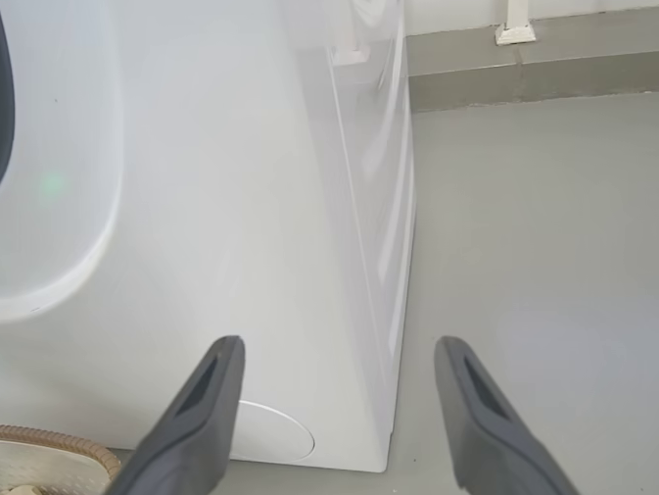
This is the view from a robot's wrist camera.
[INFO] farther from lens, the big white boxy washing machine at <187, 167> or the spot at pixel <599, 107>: The spot at pixel <599, 107>
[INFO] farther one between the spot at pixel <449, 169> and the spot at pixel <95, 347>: The spot at pixel <449, 169>
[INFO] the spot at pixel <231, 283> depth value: 0.248 metres
